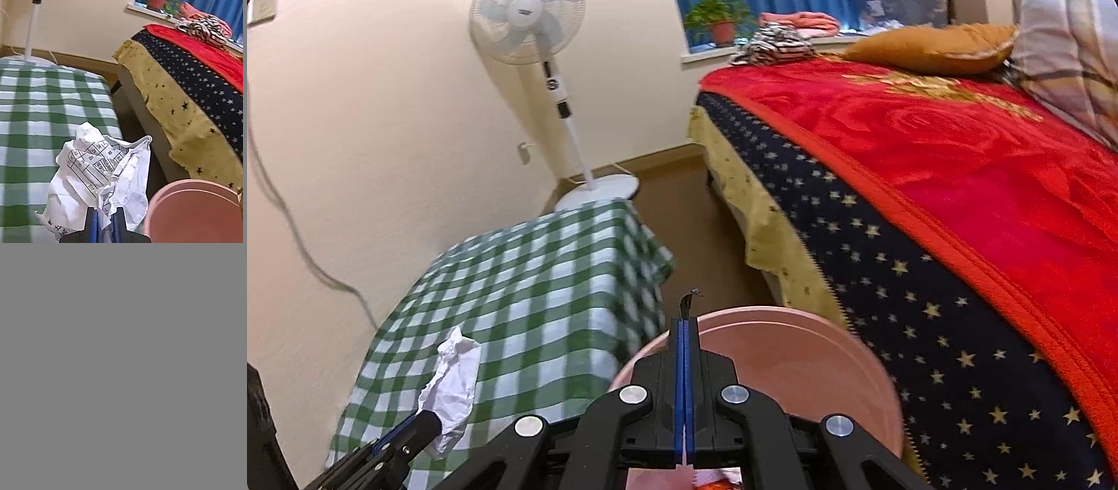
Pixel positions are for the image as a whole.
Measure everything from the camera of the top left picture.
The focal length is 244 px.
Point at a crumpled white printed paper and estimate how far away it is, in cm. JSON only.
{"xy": [102, 176], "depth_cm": 13.8}
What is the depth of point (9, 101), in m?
0.387
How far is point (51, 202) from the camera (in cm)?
13.7
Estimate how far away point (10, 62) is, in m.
0.485
